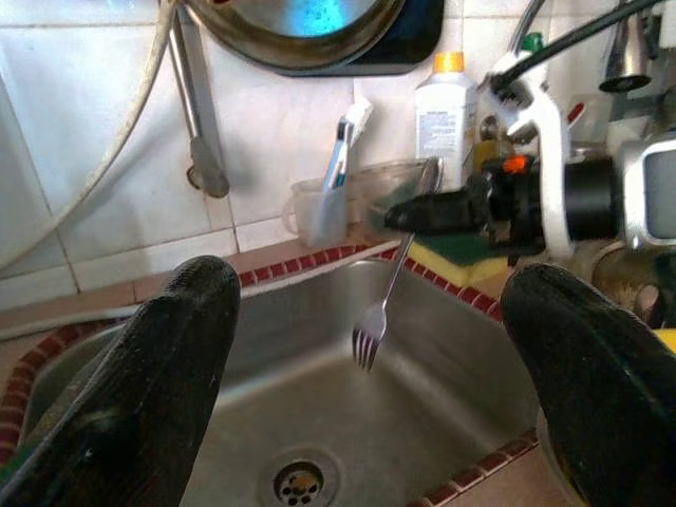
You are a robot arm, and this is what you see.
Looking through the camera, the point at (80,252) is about 0.473 m away.
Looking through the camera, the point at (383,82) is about 0.592 m away.
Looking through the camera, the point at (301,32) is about 0.444 m away.
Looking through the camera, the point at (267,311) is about 0.509 m away.
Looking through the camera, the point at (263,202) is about 0.561 m away.
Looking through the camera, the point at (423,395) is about 0.508 m away.
